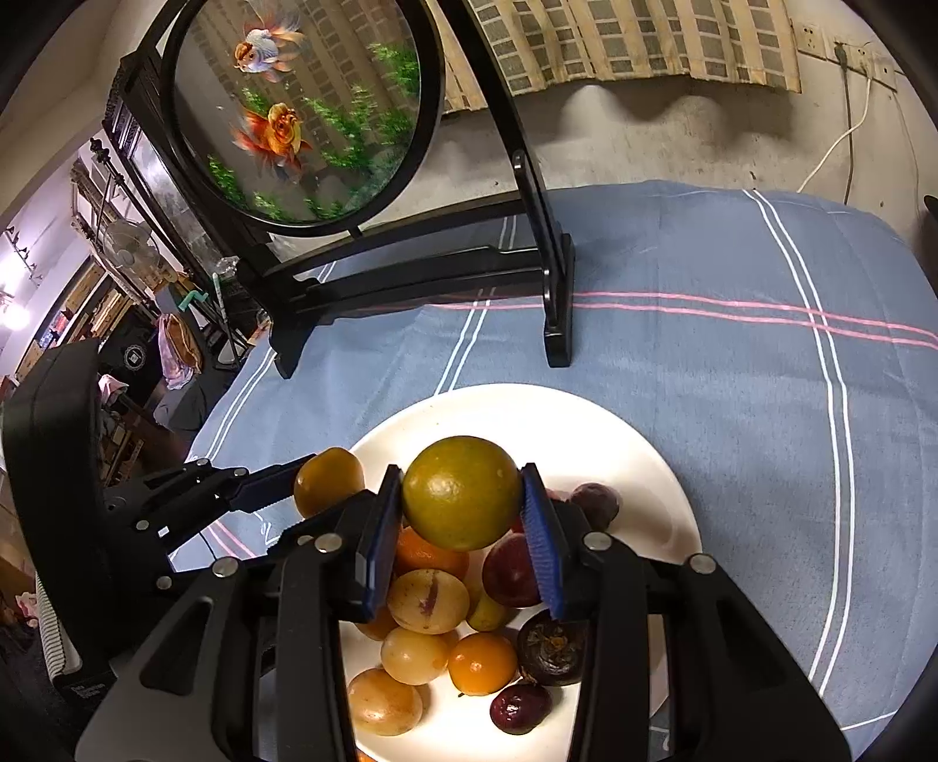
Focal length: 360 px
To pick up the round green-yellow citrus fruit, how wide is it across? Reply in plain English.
That'd be about 36 mm.
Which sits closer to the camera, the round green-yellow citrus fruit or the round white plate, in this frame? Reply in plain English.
That would be the round green-yellow citrus fruit.
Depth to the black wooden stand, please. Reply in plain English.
Close to 204 mm.
